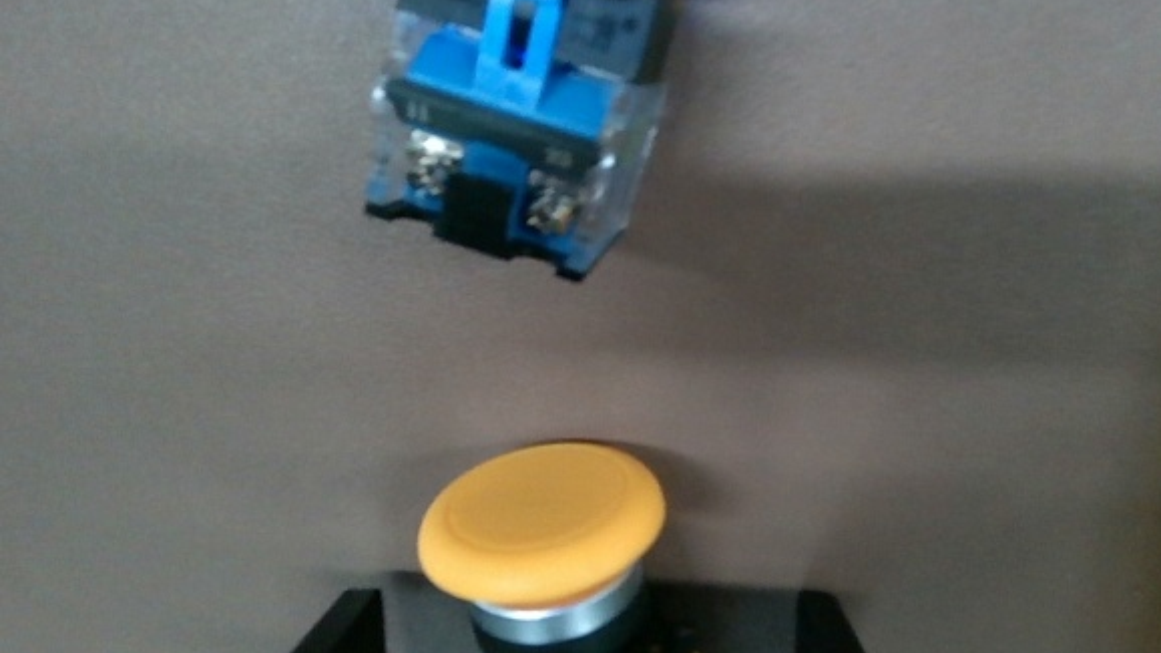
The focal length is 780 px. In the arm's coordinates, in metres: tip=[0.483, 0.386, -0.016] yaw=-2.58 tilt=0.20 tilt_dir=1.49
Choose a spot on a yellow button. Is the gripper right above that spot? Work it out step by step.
Yellow button: at (543, 525)
Where the gripper would land: (596, 619)
Offset right in the image ≈ -0.001 m
Offset up in the image ≈ 0.042 m
Image right, in the arm's axes = (cos(yaw), sin(yaw)) = (cos(-2.58), sin(-2.58)) = (-0.846, -0.533)
Image up, in the arm's axes = (-sin(yaw), cos(yaw)) = (0.533, -0.846)
Move = offset right × image right + offset up × image up = -0.001 × (-0.846, -0.533) + 0.042 × (0.533, -0.846) = (0.023, -0.035) m
New position = tip + move = (0.483, 0.386) + (0.023, -0.035) = (0.506, 0.351) m
Length of the move = √(0.023² + (-0.035)²) = 0.042 m
Lined up (within 0.02 m)? 0.042 ≥ 0.02, so no
